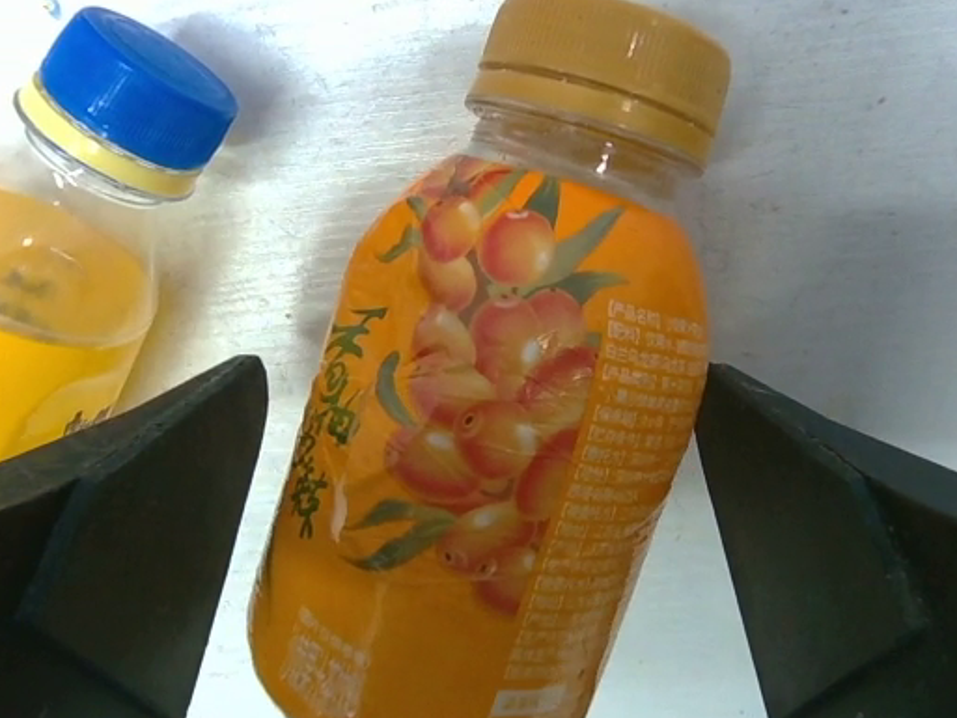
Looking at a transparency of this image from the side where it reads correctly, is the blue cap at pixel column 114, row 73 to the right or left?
Left.
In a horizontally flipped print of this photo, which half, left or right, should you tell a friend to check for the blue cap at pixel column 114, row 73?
Right.
